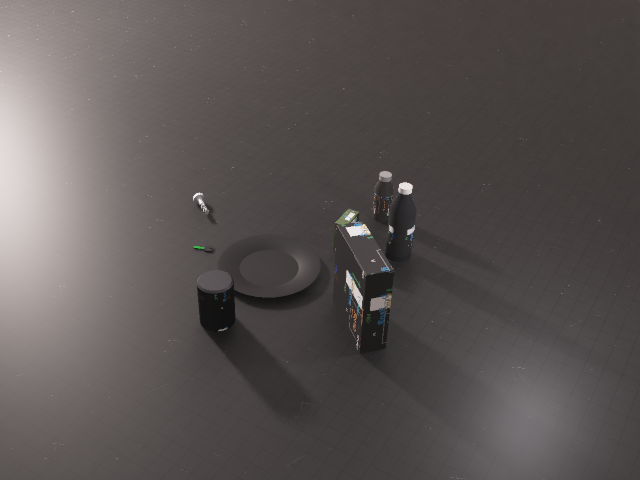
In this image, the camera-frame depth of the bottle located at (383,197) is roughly 1.9 metres.
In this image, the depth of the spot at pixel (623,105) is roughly 2.5 metres.
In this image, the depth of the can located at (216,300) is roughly 1.5 metres.
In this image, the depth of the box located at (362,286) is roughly 1.5 metres.
